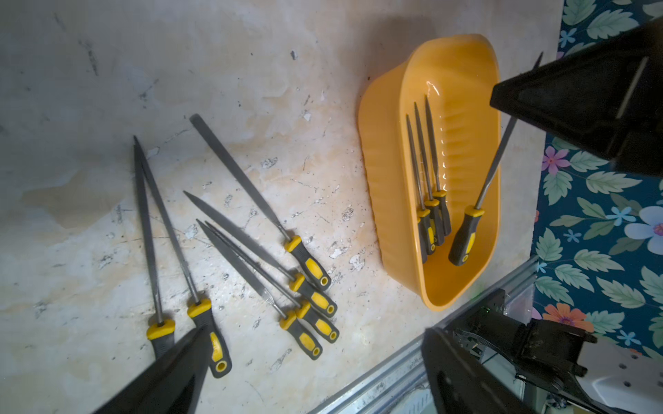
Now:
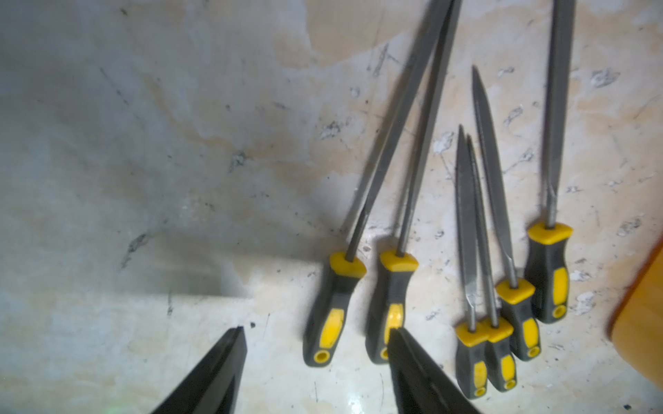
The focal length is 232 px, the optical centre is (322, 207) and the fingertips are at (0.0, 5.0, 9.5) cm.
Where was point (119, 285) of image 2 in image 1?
out of view
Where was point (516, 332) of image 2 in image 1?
[312, 304]
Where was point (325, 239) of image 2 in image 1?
[141, 320]
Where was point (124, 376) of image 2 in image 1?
out of view
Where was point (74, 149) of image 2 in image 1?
out of view
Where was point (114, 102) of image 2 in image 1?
out of view
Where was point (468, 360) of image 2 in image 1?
[295, 337]
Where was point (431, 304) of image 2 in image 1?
[251, 317]
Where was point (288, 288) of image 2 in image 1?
[128, 365]
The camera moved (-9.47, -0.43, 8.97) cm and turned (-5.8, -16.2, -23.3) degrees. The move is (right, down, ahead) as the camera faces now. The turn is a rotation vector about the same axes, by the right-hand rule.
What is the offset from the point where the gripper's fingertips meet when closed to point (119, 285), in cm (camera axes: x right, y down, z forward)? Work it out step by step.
Same point in image 1: out of view, so can't triangulate
Depth: about 10.1 cm
Right of the camera: about -8.8 cm
Down from the camera: about 3.2 cm
From the fingertips = (right, down, depth) - fingertips = (-8.8, 3.2, 10.1) - (0.0, 5.0, 9.5) = (-8.8, -1.8, 0.6) cm
If I closed now, would that point be between the fingertips? no
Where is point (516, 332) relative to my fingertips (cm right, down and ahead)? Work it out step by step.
Same point in image 1: (312, 304)
Lens distortion: small
Without the rotation = (312, 304) rotated by (5.8, 16.2, 23.3) degrees = (344, 280)
Disparity in x = 344 - 516 = -172 px
Pixels from centre = 344 - 322 = 22 px
Depth = (focal length * move right - pixels from centre * move ahead) / disparity = (232 * (-9.47) - 22 * 8.97) / (-172) = (-2197.04 - 197.34) / (-172) = -2394.38 / (-172) = 13.9 cm
Right of the camera: about 11.7 cm
Down from the camera: about 7.0 cm
From the fingertips = (right, down, depth) - fingertips = (11.7, 7.0, 13.9) - (0.0, 5.0, 9.5) = (11.7, 2.0, 4.4) cm
If I closed now, would that point be between the fingertips? no
